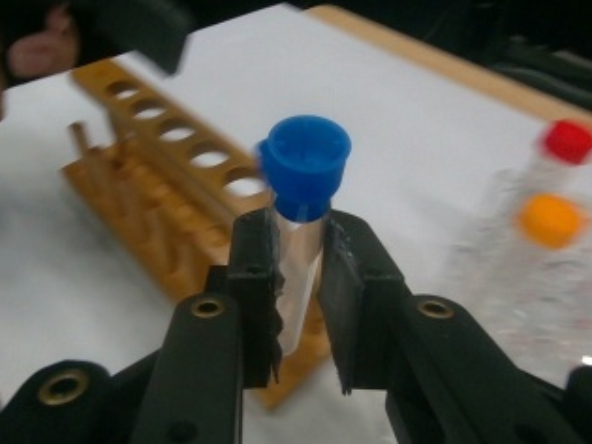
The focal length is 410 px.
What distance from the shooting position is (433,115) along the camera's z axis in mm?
428

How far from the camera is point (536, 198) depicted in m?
0.17

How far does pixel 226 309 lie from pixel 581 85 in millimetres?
2202

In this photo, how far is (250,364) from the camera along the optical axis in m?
0.08

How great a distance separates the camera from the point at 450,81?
48.0 cm

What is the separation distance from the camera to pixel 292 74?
46.3 cm

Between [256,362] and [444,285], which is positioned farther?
[444,285]

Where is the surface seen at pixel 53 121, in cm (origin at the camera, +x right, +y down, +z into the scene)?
(-23.1, -9.6, 36.8)

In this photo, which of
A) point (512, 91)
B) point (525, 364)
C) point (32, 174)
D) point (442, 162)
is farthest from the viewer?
point (512, 91)

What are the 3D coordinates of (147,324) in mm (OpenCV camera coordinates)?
(-91, 63, 242)

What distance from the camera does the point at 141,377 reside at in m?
0.06

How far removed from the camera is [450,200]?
34.4cm

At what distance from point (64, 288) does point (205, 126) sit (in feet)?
0.46

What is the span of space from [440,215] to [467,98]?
0.19 metres

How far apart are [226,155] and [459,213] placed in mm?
200

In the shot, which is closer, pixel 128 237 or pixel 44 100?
pixel 128 237

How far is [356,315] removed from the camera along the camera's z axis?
7.6 cm
